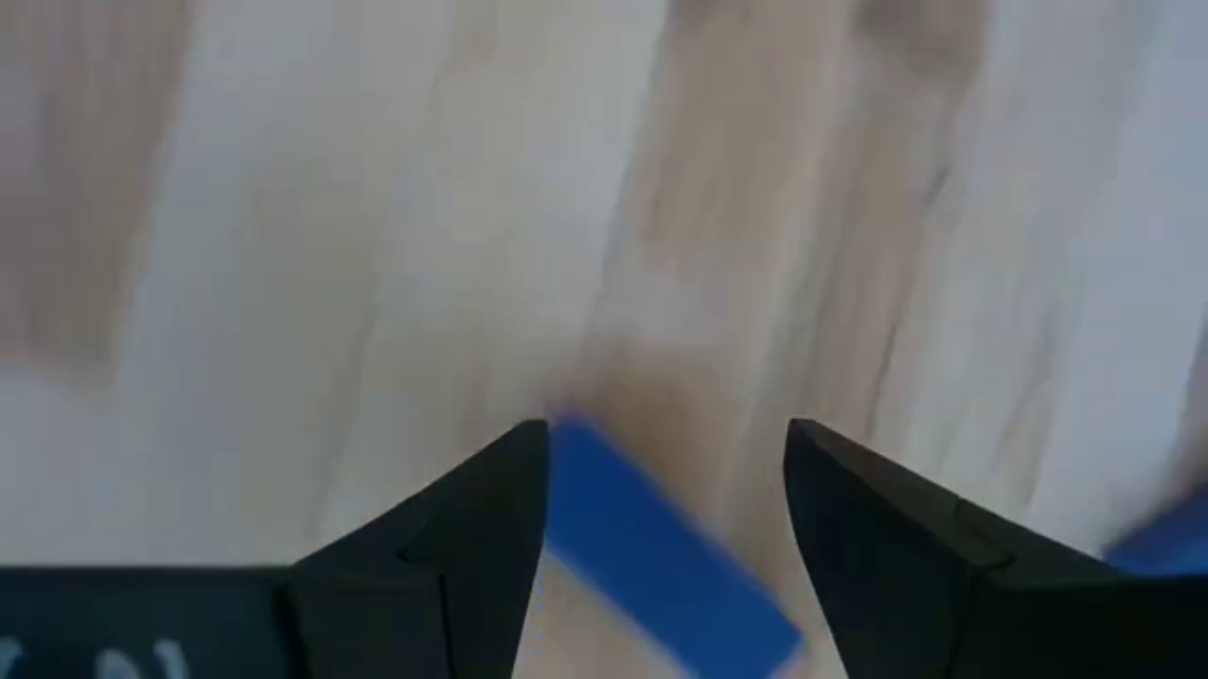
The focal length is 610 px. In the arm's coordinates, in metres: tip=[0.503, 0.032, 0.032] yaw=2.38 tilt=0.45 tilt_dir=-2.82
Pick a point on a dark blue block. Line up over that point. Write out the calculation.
Dark blue block: at (623, 536)
Going straight down, the gripper lands at: (627, 430)
Error right in the image: about -0.004 m
Error up in the image: about -0.020 m
Image right, in the arm's axes = (cos(yaw), sin(yaw)) = (cos(2.38), sin(2.38)) = (-0.724, 0.690)
Image up, in the arm's axes = (-sin(yaw), cos(yaw)) = (-0.690, -0.724)
Move = error right * image right + error up * image up = -0.004 * (-0.724, 0.690) + (-0.020) * (-0.690, -0.724) = (0.017, 0.012) m
Target = tip + move = (0.503, 0.032) + (0.017, 0.012) = (0.520, 0.044) m
Distance to move = sqrt(0.017^2 + 0.012^2) = 0.021 m
Lined up before moving (within 0.02 m)? 0.021 >= 0.02, so no
